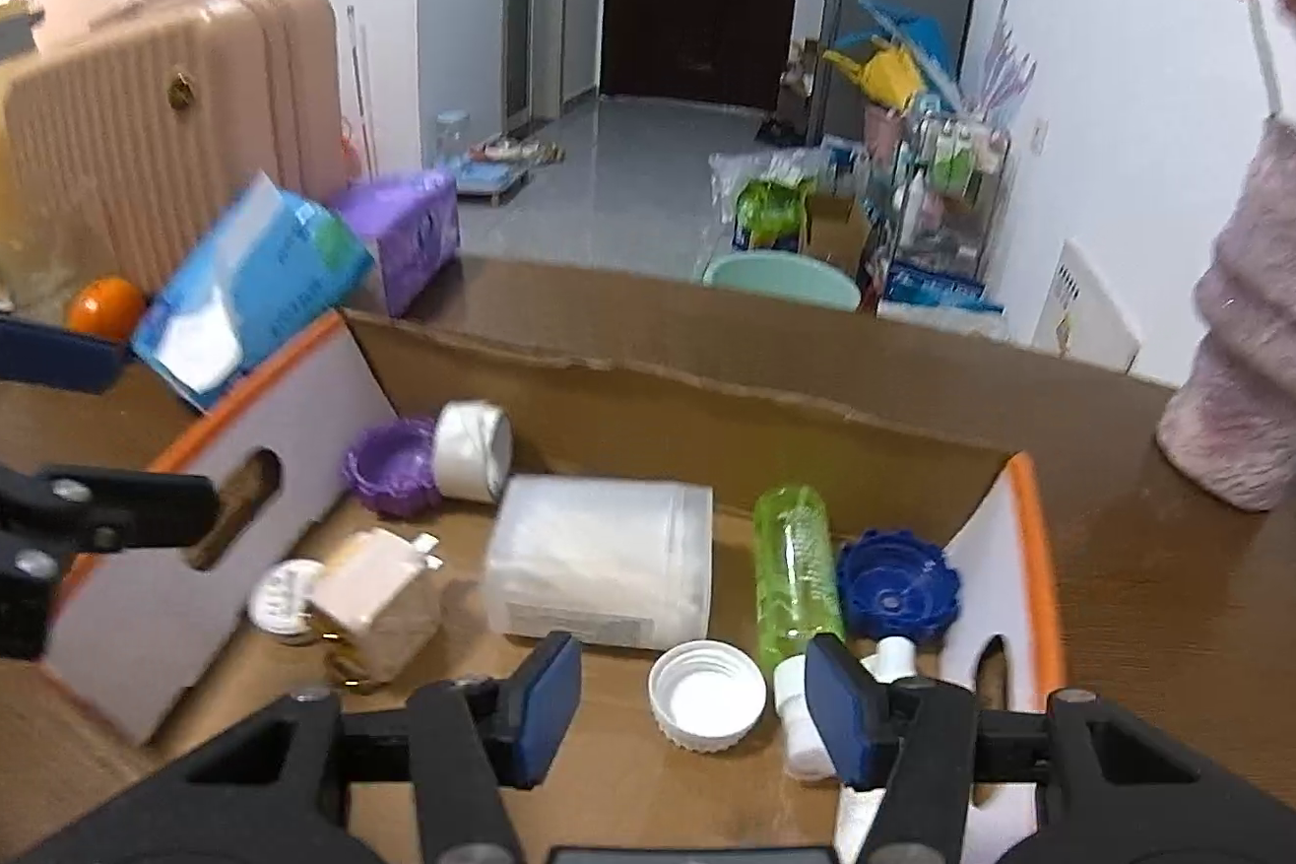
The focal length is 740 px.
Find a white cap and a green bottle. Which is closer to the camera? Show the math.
White cap: pixel (705, 687), depth ~ 25.5 cm
Green bottle: pixel (793, 554), depth ~ 28.6 cm
Depths: 25.5 < 28.6
Closer: white cap
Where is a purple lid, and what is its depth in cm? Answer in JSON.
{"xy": [388, 464], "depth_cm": 32.8}
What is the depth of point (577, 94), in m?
4.15
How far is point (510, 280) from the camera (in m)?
0.52
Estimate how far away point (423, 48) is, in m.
2.29
